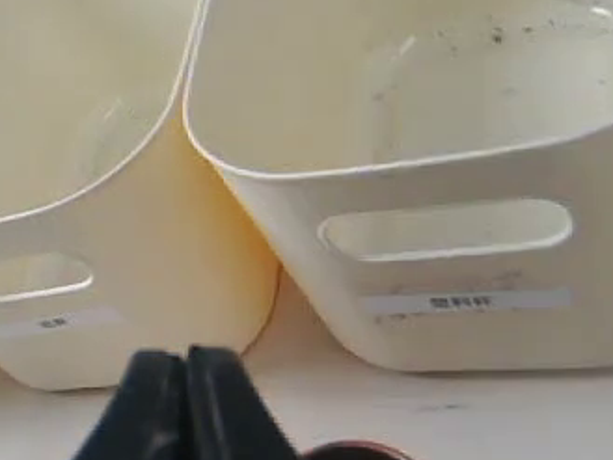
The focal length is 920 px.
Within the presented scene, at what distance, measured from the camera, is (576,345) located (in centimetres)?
36.0

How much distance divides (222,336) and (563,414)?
0.14 meters

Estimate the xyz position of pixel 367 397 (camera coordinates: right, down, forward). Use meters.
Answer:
(0.025, 0.071, 0.402)

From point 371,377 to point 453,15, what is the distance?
8.78 inches

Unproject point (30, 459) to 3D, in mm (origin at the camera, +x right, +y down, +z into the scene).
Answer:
(-132, 110, 437)

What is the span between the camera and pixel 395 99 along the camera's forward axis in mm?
507

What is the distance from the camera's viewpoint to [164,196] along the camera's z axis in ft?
1.13

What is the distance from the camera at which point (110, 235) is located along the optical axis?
13.35 inches

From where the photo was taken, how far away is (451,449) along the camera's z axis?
1.235 ft

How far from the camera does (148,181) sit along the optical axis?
1.095ft

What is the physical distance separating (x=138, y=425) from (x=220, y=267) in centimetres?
29.3

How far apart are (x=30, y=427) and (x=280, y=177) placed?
23.2 cm

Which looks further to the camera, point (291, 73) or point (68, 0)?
point (68, 0)

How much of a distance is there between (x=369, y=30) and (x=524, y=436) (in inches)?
9.68

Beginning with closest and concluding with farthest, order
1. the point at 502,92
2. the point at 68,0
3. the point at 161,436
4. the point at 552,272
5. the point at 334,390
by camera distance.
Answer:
the point at 161,436 < the point at 552,272 < the point at 334,390 < the point at 502,92 < the point at 68,0

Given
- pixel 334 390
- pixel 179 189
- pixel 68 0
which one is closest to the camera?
pixel 179 189

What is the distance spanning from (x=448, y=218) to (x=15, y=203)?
0.796 ft

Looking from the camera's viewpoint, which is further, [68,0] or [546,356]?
[68,0]

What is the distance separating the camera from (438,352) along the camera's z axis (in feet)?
1.24

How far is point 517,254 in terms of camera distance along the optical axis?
31.3 cm

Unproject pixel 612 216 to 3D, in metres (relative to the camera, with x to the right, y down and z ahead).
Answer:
(0.092, -0.005, 0.295)

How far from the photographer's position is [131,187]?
1.081ft

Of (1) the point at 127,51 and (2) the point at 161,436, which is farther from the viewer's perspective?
(1) the point at 127,51
